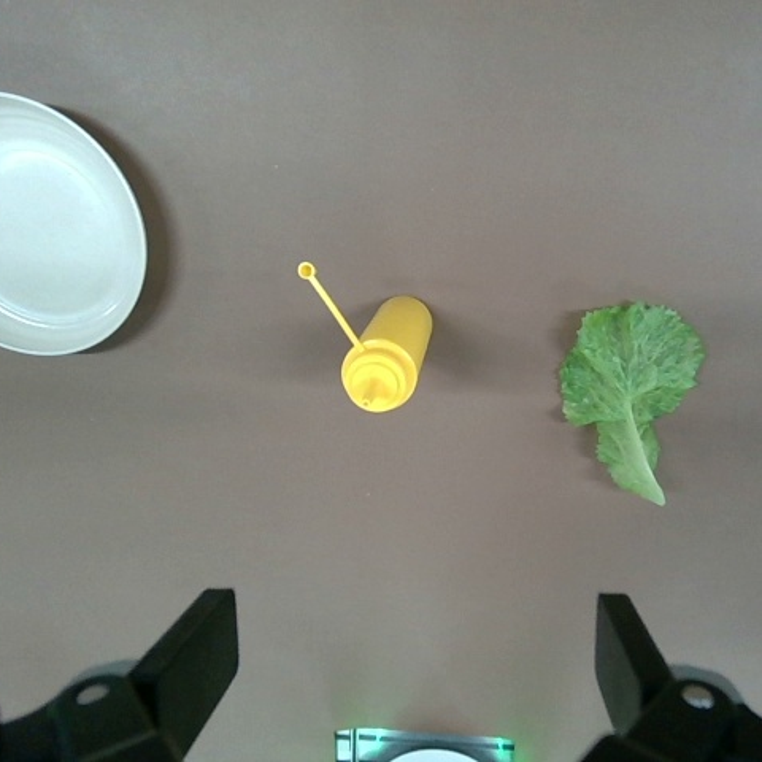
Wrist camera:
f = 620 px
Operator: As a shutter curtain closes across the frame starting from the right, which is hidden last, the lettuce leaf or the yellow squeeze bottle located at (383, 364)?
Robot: the yellow squeeze bottle
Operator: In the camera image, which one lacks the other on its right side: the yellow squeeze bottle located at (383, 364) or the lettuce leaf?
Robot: the lettuce leaf
